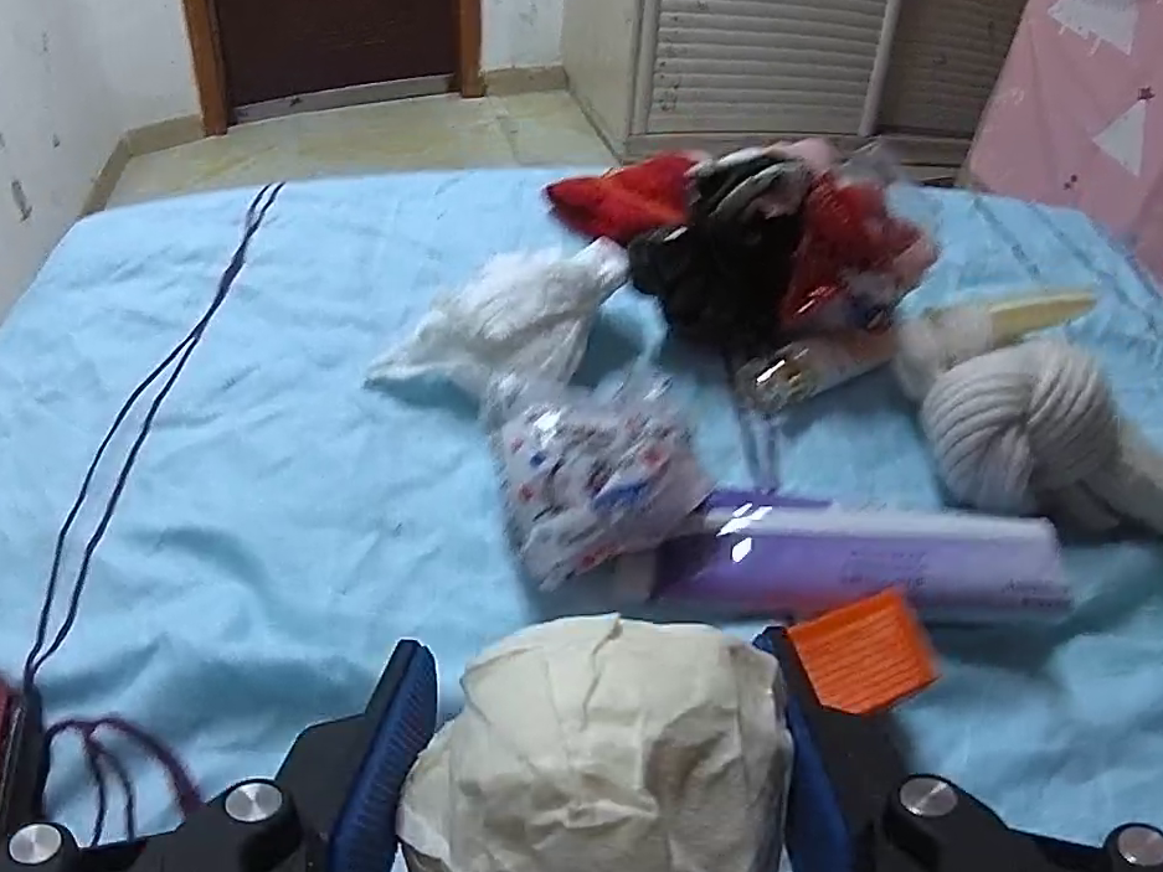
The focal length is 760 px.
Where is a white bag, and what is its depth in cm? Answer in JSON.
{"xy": [498, 330], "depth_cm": 22.9}
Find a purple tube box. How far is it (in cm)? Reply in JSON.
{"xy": [870, 566], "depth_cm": 18.1}
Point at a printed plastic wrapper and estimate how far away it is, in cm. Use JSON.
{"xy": [597, 479], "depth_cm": 18.4}
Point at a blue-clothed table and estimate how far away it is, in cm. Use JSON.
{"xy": [188, 491], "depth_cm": 20.8}
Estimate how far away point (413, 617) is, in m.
0.187
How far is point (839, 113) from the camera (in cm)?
194.3
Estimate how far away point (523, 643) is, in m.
0.094
